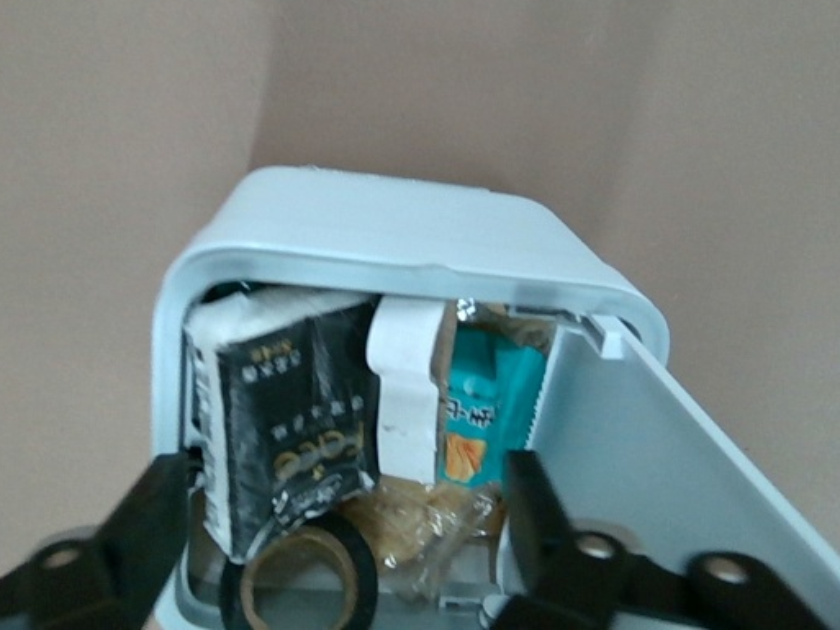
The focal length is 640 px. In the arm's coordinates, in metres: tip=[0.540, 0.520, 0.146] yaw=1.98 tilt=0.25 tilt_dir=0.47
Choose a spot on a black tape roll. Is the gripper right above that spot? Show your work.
Black tape roll: at (331, 532)
Where the gripper would land: (350, 411)
Offset right in the picture ~ -0.009 m
Offset up in the picture ~ -0.058 m
Picture right, in the arm's axes = (cos(yaw), sin(yaw)) = (cos(1.98), sin(1.98)) = (-0.398, 0.917)
Picture up, in the arm's axes = (-sin(yaw), cos(yaw)) = (-0.917, -0.398)
Move = offset right * picture right + offset up * picture up = -0.009 * (-0.398, 0.917) + (-0.058) * (-0.917, -0.398) = (0.057, 0.015) m
Goal = tip + move = (0.540, 0.520) + (0.057, 0.015) = (0.597, 0.535) m
Length of the move = sqrt(0.057**2 + 0.015**2) = 0.059 m
Lined up (within 0.02 m)? 0.059 >= 0.02, so no
